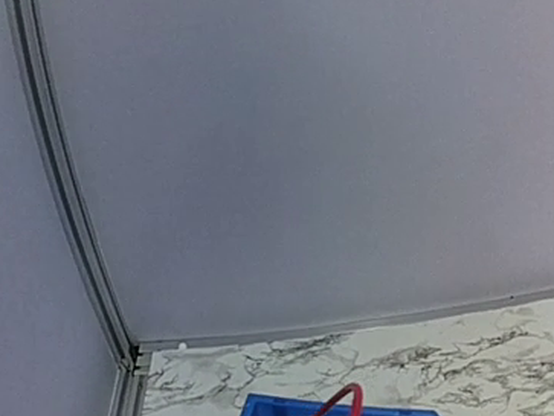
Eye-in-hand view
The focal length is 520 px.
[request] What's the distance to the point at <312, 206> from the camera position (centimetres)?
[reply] 69.3 cm.
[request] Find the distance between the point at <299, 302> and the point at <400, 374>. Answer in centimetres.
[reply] 18.7 cm.
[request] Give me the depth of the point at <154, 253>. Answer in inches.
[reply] 28.5 in.
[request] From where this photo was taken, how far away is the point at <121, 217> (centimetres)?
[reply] 69.3 cm.
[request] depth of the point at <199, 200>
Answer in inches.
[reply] 26.9 in.
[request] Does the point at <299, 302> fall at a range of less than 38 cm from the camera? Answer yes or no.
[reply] No.
